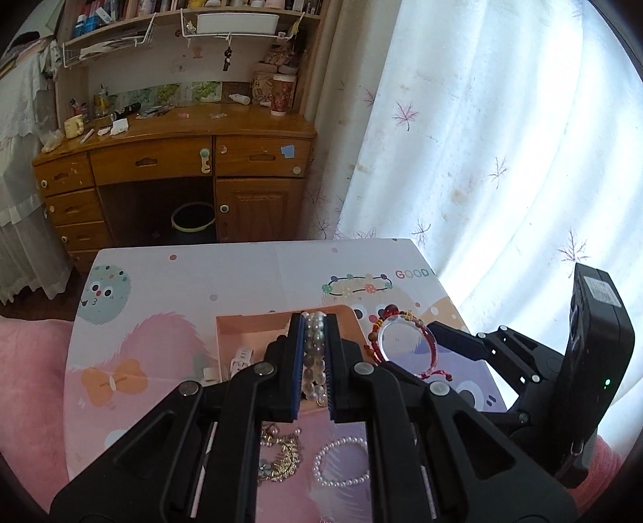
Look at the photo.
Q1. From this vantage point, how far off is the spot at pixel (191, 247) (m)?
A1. Approximately 0.399 m

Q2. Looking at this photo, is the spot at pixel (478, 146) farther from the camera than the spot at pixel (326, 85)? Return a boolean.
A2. False

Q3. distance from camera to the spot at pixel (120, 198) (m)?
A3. Approximately 0.808 m

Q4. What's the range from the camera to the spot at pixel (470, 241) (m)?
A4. Approximately 0.379 m

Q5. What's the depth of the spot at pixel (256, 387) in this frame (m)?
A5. Approximately 0.067 m

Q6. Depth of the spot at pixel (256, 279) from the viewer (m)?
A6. Approximately 0.383 m

